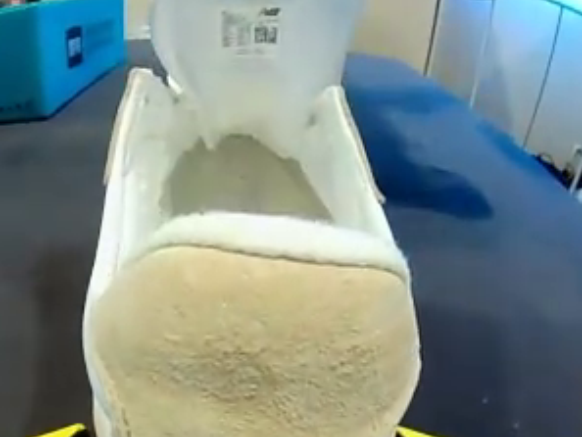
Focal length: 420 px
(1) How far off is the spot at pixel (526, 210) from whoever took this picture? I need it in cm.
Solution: 36.7 centimetres.
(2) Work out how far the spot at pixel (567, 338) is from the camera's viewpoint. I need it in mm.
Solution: Close to 219 millimetres.
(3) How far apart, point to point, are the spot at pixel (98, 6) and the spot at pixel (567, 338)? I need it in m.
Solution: Close to 0.690 metres.
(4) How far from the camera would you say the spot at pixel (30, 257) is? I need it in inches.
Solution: 8.4 inches or so.
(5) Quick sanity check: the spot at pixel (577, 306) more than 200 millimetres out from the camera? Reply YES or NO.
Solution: YES
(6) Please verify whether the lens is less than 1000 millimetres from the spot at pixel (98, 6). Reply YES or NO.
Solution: YES
